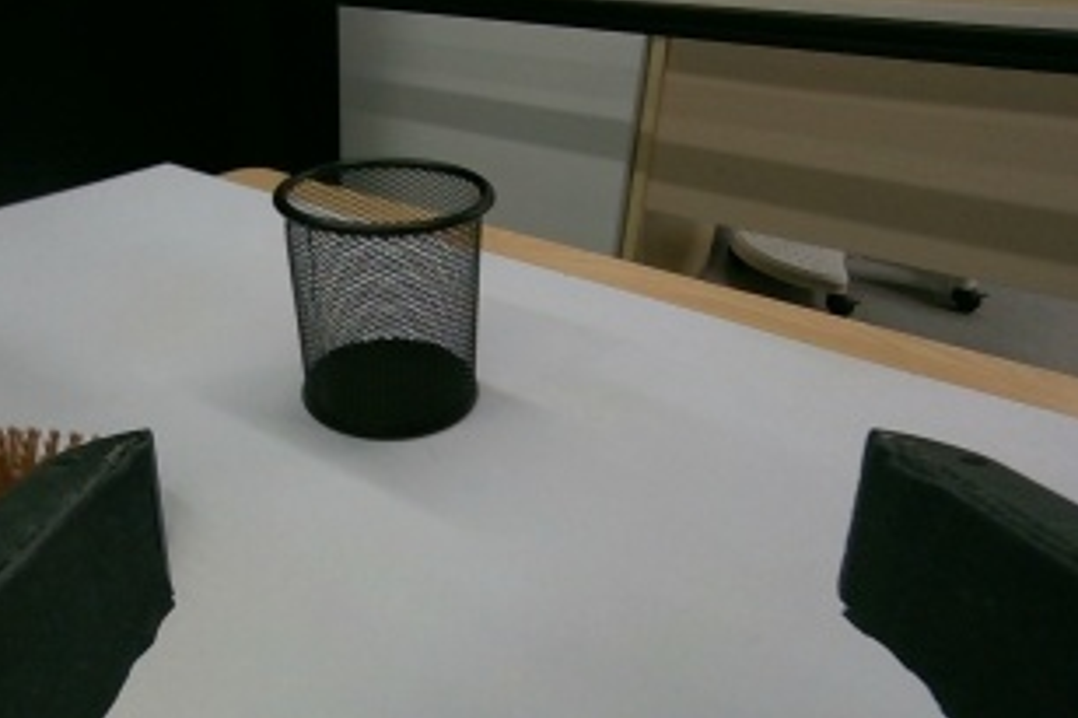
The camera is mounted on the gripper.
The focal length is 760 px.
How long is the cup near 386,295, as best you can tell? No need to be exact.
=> 12 cm
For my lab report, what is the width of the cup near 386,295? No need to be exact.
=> 7 cm
